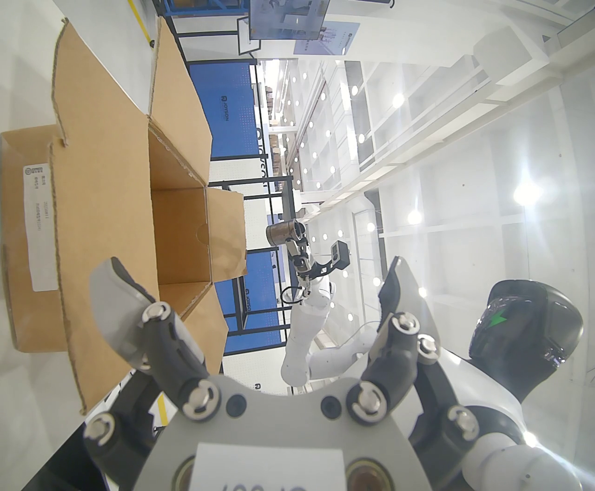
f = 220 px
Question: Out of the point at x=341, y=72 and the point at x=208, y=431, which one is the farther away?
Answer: Looks like the point at x=341, y=72.

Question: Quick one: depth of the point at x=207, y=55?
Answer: Around 3.01 meters.

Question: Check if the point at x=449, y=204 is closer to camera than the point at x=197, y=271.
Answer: no

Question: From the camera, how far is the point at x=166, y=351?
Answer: Depth: 0.07 meters.

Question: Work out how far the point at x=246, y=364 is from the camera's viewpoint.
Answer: I'd estimate 3.31 meters.

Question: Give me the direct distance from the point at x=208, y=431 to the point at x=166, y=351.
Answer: That's roughly 0.03 meters.

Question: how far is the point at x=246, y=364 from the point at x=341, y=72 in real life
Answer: Around 5.81 meters.

